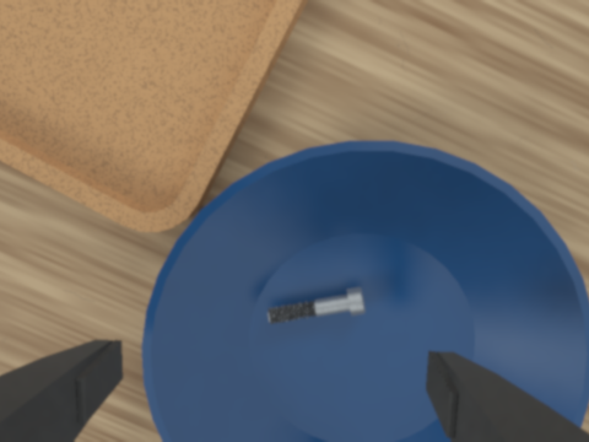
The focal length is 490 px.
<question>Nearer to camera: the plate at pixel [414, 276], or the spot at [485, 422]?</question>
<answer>The spot at [485, 422].</answer>
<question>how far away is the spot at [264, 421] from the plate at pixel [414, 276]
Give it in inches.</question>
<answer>The distance is about 3.0 inches.</answer>
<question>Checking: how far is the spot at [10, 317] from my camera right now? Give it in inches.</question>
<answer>Roughly 7.2 inches from the viewpoint.</answer>
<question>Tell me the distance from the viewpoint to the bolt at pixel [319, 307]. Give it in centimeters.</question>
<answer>Somewhere near 16.4 centimeters.</answer>
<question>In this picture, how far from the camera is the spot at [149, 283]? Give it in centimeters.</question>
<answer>Looks like 17.8 centimeters.</answer>
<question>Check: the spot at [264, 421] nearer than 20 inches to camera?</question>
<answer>Yes.</answer>
